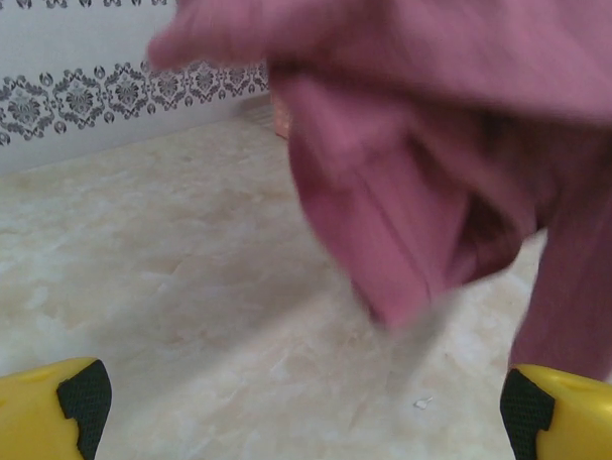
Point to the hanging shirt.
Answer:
[419, 162]

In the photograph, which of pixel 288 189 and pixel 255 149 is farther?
pixel 255 149

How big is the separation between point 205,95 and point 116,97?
135 millimetres

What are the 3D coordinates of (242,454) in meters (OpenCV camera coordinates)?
(-0.039, 0.136, 0.236)

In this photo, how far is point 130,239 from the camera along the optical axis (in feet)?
1.263

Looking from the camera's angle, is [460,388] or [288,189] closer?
[460,388]

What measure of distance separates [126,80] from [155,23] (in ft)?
0.261

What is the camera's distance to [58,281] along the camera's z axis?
331 mm

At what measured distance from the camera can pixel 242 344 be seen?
0.301 meters

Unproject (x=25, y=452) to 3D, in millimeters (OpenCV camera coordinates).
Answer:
(-49, 39, 68)

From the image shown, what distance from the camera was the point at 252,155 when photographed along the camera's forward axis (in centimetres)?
55.3

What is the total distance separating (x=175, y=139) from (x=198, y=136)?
3.2 centimetres

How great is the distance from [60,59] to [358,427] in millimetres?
483

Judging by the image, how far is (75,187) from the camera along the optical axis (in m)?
0.446

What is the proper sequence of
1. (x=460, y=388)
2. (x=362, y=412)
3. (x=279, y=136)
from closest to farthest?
(x=362, y=412) → (x=460, y=388) → (x=279, y=136)

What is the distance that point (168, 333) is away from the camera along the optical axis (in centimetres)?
30.2

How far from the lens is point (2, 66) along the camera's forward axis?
407 mm

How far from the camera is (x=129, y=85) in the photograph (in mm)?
509
